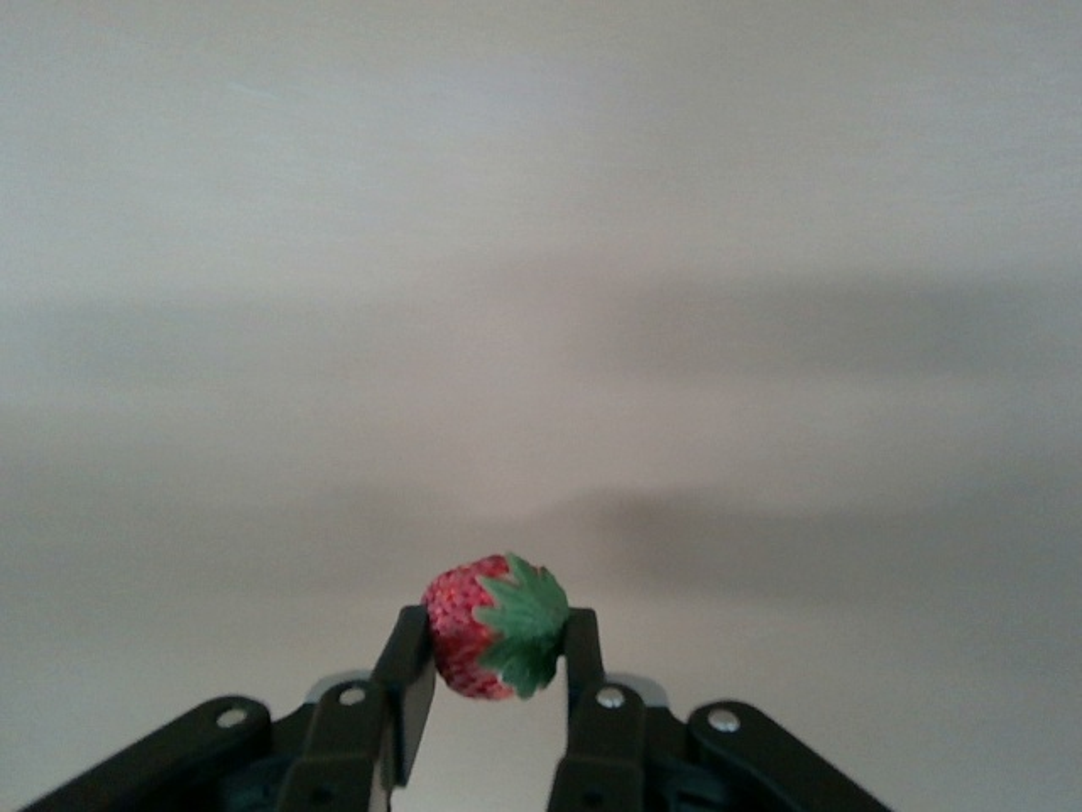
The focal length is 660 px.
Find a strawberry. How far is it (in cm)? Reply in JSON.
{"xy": [497, 608], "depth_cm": 14.4}
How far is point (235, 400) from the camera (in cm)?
24.2
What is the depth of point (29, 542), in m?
0.270
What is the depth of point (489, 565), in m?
0.157
